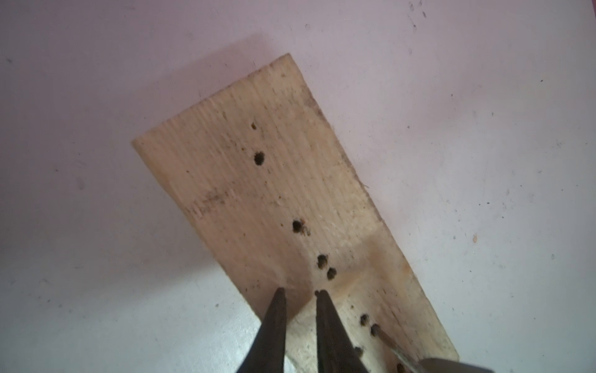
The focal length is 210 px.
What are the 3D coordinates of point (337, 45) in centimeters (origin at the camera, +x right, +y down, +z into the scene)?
(2.8, -9.4, 15.3)

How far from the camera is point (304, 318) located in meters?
0.10

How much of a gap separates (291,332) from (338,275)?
3.4 cm

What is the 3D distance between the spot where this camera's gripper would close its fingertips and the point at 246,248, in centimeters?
3.3

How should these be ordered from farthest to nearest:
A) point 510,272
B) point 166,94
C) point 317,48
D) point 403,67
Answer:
point 510,272 > point 403,67 > point 317,48 > point 166,94

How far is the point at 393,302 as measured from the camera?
0.12 metres

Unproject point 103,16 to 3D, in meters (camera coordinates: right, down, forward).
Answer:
(-0.106, -0.084, 0.112)

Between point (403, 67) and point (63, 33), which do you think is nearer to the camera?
point (63, 33)

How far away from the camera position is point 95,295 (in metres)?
0.11

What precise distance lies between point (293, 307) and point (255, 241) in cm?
3.6

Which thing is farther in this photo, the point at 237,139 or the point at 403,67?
the point at 403,67

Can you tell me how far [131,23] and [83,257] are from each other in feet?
0.40

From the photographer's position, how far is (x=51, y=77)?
0.10 m

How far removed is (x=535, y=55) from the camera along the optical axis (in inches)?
8.93

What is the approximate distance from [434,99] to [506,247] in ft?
0.51

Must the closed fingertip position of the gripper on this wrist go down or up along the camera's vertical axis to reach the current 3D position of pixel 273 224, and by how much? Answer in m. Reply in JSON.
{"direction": "up", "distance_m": 0.032}

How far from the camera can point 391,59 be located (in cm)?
16.7

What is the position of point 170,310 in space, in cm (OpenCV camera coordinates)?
(-7.4, 6.8, 11.9)

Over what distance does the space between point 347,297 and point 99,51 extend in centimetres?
17.9

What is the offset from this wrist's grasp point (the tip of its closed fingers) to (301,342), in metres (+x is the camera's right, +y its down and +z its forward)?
(0.001, 0.022, 0.006)

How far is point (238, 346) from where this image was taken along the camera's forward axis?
0.429 feet

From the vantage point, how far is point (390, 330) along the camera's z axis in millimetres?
116

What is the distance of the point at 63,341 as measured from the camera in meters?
0.10

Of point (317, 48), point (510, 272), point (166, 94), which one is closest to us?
point (166, 94)

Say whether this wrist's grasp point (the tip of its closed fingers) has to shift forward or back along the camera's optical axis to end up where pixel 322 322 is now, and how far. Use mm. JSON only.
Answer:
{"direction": "back", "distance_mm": 21}

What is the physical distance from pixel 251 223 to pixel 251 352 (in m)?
0.05

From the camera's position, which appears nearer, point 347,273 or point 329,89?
point 347,273
